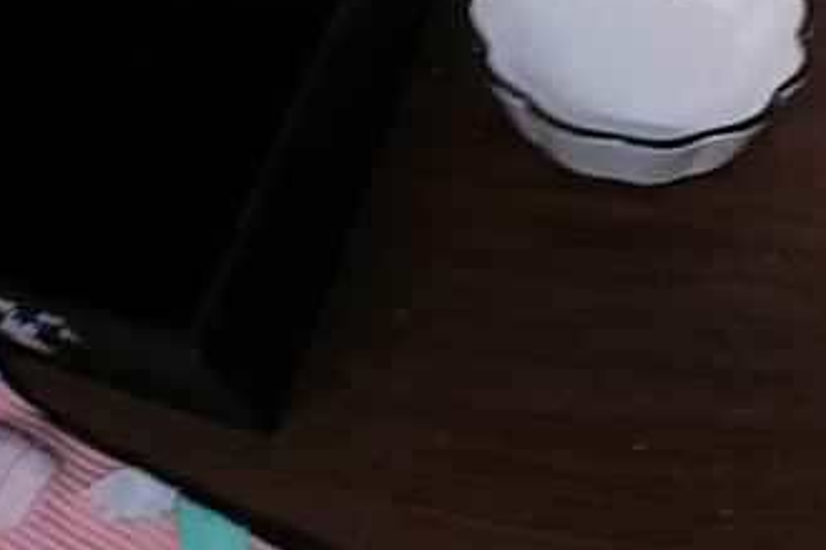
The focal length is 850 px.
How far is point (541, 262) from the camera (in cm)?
32.0
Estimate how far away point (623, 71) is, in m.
0.356
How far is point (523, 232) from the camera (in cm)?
32.9
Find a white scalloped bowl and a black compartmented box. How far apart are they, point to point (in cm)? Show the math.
White scalloped bowl: pixel (638, 31), depth ≈ 36.5 cm
Black compartmented box: pixel (96, 156), depth ≈ 31.9 cm
Gap in the image plane ≈ 23.1 cm
Depth gap = 36.5 - 31.9 = 4.6 cm
Total distance = √(gap in the image plane² + depth gap²) = √(23.1² + 4.6²) = 23.6 cm
